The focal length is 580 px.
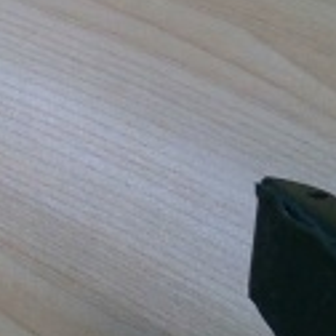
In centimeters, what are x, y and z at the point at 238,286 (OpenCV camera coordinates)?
(1.7, 3.0, 15.4)

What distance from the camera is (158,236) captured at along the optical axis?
0.159 m

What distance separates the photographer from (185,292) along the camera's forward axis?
15.2cm

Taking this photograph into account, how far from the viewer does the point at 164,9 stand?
193 mm

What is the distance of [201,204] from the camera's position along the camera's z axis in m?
0.164

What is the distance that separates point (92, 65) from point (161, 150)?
0.121 feet

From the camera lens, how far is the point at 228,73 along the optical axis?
18.3 cm

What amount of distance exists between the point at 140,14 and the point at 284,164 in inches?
2.63

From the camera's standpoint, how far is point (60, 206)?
0.527ft

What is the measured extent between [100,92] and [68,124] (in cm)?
1.5

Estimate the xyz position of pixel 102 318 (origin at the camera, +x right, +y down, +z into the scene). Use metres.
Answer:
(-0.017, 0.039, 0.148)

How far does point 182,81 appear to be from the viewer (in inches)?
7.13

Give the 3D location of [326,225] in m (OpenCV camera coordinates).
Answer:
(0.022, 0.008, 0.088)

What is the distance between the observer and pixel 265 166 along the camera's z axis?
0.169 metres

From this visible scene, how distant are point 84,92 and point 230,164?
0.049 meters

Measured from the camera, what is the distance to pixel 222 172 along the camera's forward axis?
0.552 ft
